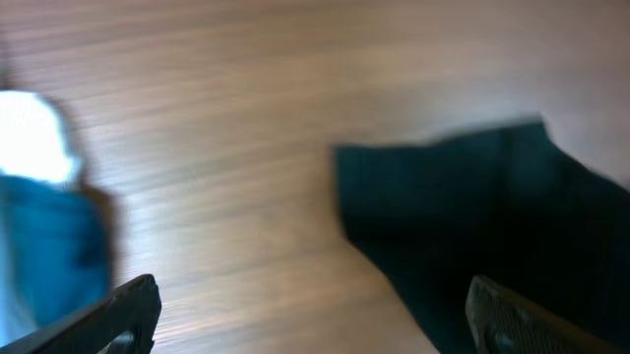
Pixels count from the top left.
Cutting the print down the middle and keeping only the right piece, would you still have most of the black cloth at (475, 205)?
(A) no
(B) yes
(B) yes
Which way should the camera pan to push the blue garment at (55, 230) out of the frame as quickly as possible: right or left?
(A) right
(B) left
(A) right
